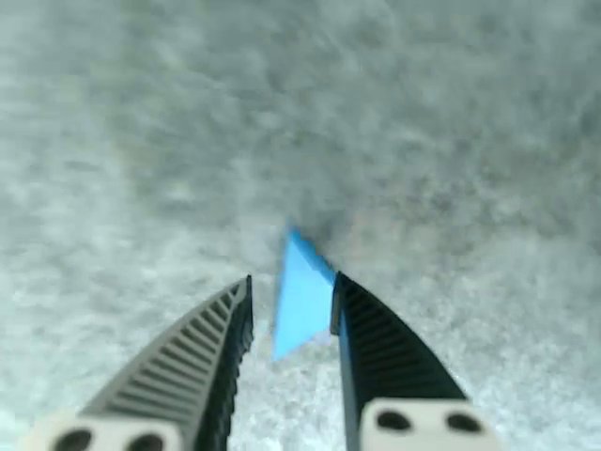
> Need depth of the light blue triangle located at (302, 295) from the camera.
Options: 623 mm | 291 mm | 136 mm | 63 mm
136 mm
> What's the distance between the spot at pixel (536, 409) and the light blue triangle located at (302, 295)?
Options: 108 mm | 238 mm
108 mm
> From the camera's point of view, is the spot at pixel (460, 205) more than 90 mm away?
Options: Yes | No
Yes
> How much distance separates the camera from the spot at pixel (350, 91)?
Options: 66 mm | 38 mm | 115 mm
115 mm
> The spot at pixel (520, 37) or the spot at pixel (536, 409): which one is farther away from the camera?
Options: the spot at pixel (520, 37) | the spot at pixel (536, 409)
the spot at pixel (536, 409)
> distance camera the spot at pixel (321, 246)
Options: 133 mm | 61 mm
133 mm
